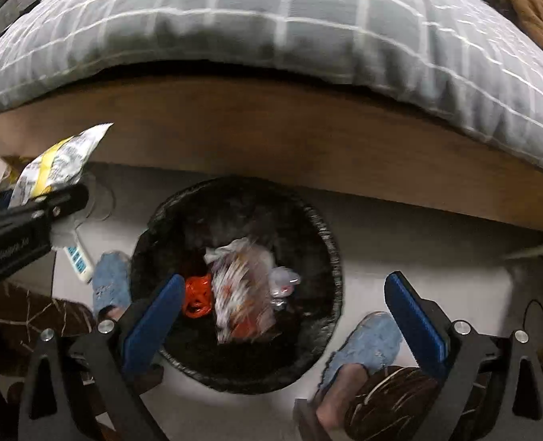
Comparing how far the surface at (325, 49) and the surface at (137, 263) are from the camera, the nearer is the surface at (325, 49).
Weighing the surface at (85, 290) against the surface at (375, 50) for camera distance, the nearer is the surface at (375, 50).
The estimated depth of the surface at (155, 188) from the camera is 612 mm.
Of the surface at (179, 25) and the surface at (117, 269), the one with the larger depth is the surface at (117, 269).
